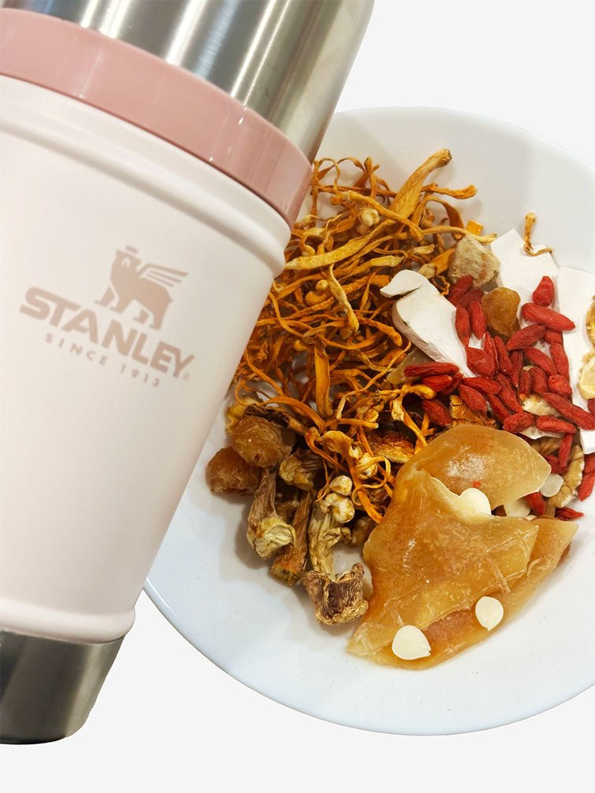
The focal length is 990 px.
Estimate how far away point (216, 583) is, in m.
0.350
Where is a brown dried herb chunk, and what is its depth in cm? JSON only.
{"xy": [262, 440], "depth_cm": 35.3}
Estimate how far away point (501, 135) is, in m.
0.359
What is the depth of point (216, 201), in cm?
26.8
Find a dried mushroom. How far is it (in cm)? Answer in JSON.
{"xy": [323, 574], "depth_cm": 34.9}
